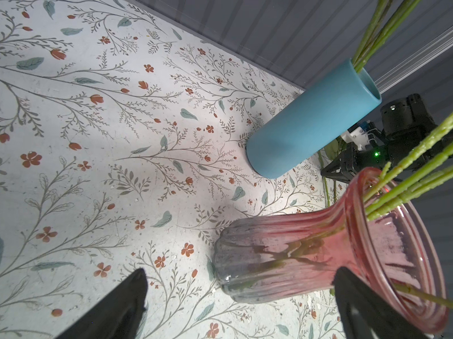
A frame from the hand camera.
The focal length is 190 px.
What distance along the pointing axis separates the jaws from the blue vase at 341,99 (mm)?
192 mm.
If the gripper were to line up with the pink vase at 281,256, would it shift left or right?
Right.
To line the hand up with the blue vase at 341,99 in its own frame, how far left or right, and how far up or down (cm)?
Right: 12.9 cm, up: 5.3 cm.
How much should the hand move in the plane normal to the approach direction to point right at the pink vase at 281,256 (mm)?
Right: 39 mm, down: 65 mm.
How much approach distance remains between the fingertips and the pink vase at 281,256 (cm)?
6.6 cm.
